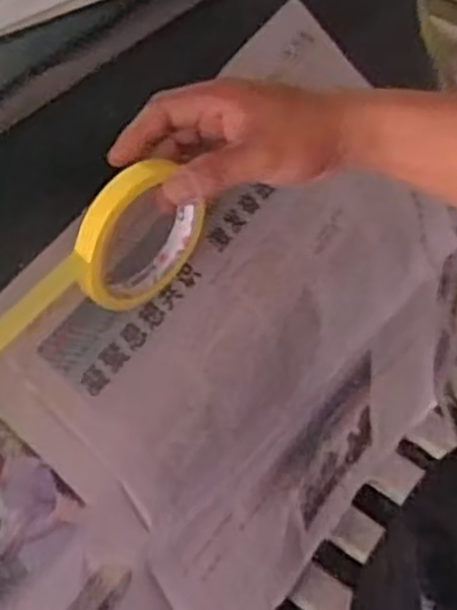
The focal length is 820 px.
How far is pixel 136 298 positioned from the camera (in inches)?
20.14

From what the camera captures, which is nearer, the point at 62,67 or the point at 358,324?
the point at 62,67

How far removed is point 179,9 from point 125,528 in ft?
1.228

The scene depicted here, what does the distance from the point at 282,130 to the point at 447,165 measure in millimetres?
97

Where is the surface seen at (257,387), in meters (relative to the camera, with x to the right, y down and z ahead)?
(0.019, 0.057, 0.597)

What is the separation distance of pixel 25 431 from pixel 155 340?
10.2 centimetres

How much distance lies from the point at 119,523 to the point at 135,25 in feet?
1.104

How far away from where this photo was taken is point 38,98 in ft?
1.715

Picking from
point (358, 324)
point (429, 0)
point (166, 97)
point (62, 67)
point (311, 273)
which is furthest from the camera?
point (429, 0)

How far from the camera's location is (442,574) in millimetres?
384

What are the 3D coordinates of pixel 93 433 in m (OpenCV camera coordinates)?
(-0.081, 0.076, 0.494)

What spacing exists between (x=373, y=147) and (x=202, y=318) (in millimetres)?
156

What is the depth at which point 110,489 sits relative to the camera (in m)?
0.499

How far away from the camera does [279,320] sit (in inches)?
22.93

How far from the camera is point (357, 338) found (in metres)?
0.698

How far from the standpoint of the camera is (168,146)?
1.614 ft

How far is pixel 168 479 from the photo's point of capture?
0.546 m

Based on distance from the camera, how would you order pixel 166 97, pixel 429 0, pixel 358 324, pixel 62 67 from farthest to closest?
pixel 429 0 > pixel 358 324 > pixel 62 67 > pixel 166 97

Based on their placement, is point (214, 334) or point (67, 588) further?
point (214, 334)

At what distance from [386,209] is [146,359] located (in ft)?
0.768

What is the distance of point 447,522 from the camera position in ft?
1.334

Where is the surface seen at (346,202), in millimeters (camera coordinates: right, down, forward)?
(87, -77, 620)

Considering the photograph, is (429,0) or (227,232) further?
(429,0)
